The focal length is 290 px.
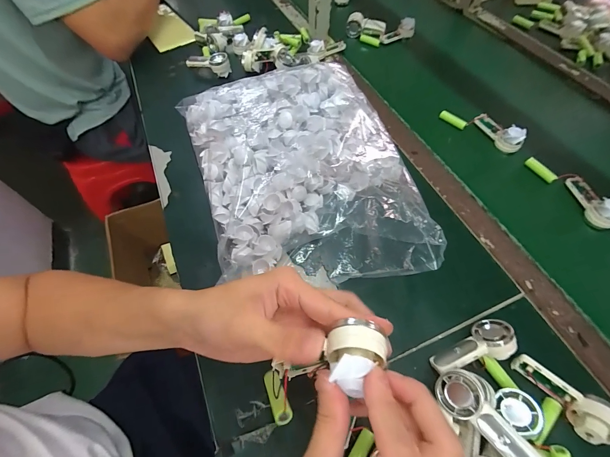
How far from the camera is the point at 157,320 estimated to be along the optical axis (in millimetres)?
239

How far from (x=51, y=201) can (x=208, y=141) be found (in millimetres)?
1657

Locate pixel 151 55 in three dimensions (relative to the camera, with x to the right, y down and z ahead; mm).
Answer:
(-354, -397, 674)

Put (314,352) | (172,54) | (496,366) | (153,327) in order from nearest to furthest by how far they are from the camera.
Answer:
1. (314,352)
2. (153,327)
3. (496,366)
4. (172,54)

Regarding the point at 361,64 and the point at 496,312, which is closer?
the point at 496,312

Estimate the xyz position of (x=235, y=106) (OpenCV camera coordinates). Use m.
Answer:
(-0.107, -0.189, 0.454)

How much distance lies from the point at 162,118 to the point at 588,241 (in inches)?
29.60

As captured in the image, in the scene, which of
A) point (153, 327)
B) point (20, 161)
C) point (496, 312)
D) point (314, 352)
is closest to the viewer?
point (314, 352)

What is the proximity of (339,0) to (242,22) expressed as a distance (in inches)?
10.53

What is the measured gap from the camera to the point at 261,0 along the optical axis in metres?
0.80

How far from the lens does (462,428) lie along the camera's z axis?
0.28 metres

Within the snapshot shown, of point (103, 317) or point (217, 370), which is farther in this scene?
point (217, 370)

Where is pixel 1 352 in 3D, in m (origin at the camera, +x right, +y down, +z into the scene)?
(-0.286, 0.117, 0.277)

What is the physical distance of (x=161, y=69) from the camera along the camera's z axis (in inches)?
25.12

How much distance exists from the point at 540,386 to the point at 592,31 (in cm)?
74.6

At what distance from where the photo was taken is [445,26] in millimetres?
763

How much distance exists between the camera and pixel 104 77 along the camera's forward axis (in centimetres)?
73.2

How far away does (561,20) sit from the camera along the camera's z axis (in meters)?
0.69

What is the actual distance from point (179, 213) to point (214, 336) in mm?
283

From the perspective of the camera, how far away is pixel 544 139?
1.679ft

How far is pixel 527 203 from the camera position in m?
0.48

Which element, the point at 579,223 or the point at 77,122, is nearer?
the point at 579,223

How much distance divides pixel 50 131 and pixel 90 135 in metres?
0.94
